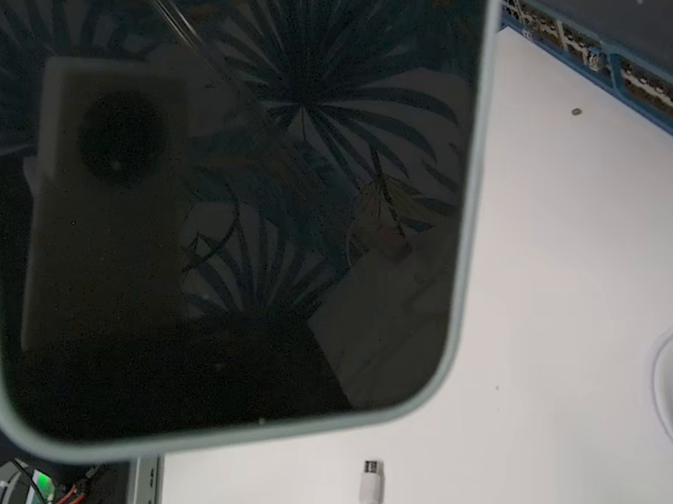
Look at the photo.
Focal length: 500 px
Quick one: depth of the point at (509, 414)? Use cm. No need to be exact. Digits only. 26
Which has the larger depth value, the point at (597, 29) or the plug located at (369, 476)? point at (597, 29)
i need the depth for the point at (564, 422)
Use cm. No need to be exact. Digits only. 25
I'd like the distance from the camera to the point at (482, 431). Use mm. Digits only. 264
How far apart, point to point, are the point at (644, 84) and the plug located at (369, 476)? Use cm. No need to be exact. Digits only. 28
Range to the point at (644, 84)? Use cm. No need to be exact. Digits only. 34
